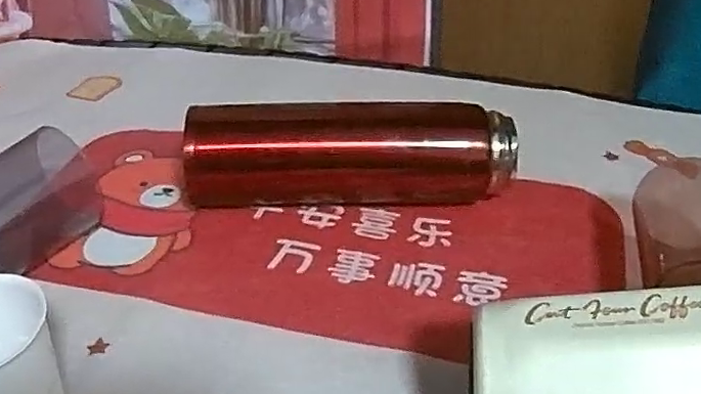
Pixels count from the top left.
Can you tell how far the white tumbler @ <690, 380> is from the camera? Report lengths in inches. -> The white tumbler @ <690, 380> lies at roughly 10.4in from the camera.
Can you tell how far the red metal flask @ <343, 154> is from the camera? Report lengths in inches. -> The red metal flask @ <343, 154> lies at roughly 17.5in from the camera.
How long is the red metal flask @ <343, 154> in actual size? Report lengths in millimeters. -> Based on the photo, the length of the red metal flask @ <343, 154> is estimated at 198mm.
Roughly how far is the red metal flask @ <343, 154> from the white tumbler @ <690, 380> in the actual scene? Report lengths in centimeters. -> A straight line from the red metal flask @ <343, 154> to the white tumbler @ <690, 380> would be 24.8cm long.
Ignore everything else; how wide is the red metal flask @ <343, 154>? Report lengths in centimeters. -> A grasp on the red metal flask @ <343, 154> requires a jaw opening of about 6.2cm.
